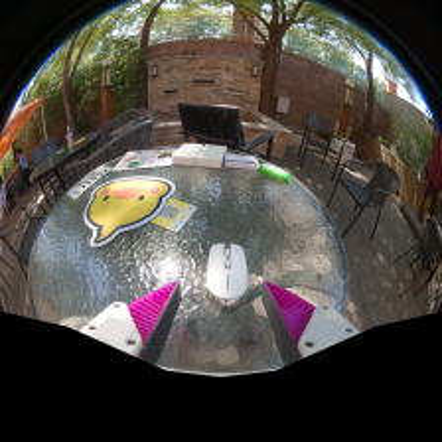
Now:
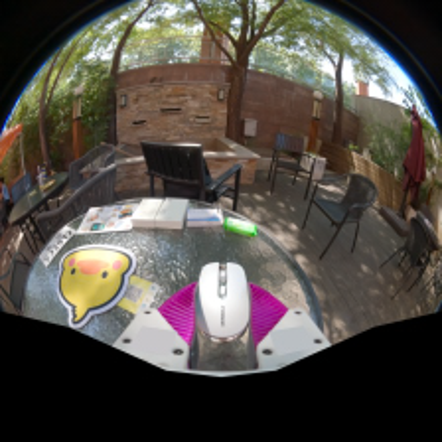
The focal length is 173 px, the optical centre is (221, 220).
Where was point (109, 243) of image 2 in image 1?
[148, 175]
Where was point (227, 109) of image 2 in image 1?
[261, 85]
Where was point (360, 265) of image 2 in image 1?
[376, 253]
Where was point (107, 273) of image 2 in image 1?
[144, 196]
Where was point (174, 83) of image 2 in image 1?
[207, 57]
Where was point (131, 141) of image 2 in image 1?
[162, 108]
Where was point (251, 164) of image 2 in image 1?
[282, 138]
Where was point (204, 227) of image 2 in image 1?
[240, 169]
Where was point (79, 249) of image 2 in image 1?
[115, 181]
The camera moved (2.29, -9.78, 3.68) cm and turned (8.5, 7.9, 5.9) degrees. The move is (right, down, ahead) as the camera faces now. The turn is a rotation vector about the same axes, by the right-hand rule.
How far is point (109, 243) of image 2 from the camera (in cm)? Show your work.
Same point in image 1: (148, 175)
Lens distortion: too large to triangulate
Depth by eye ~ 38.7 cm
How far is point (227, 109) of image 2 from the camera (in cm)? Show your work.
Same point in image 1: (261, 85)
Lens distortion: too large to triangulate
Depth by eye ~ 344.6 cm
